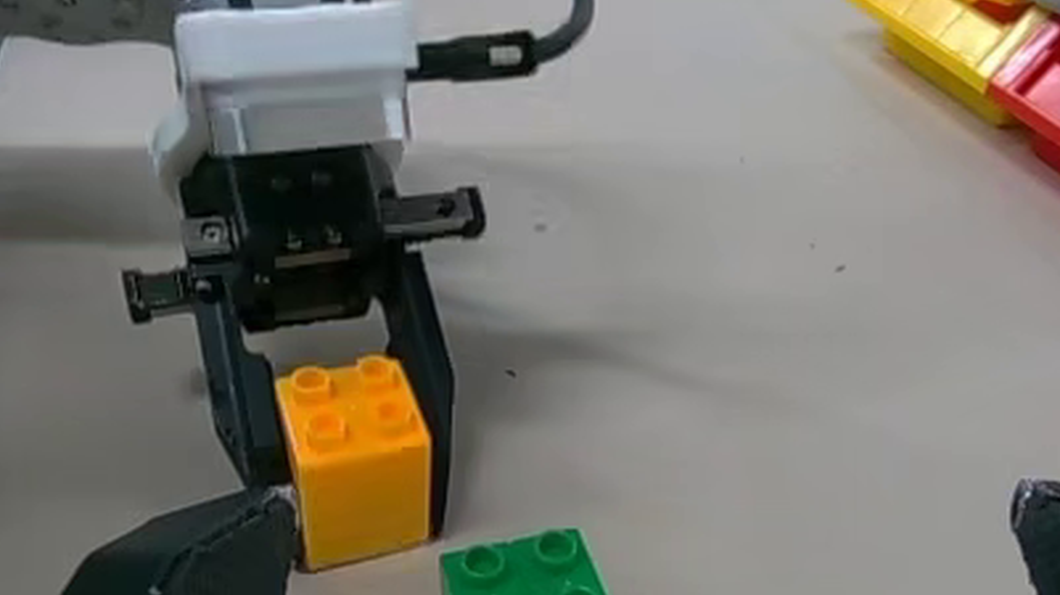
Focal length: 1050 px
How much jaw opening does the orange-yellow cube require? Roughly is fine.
About 3 cm.

